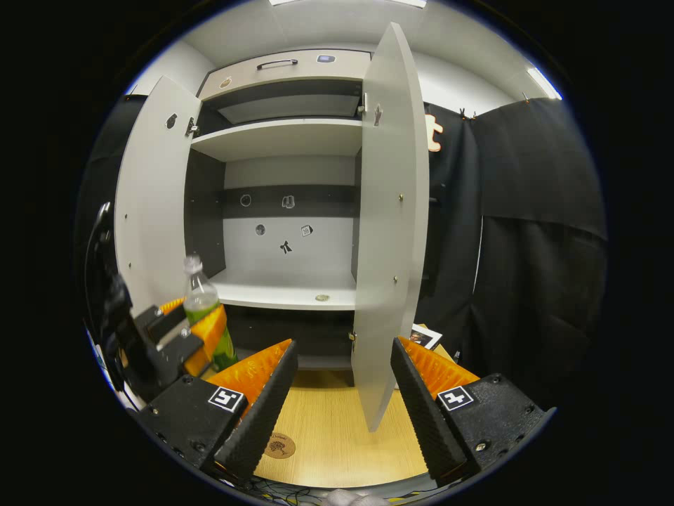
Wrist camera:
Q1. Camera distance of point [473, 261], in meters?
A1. 1.053

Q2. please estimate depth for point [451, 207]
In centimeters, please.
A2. 100.1

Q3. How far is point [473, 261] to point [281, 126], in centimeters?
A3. 120.4

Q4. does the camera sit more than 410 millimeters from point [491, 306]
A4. Yes.

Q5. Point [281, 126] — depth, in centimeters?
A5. 38.5

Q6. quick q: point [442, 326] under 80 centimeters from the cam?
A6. No.

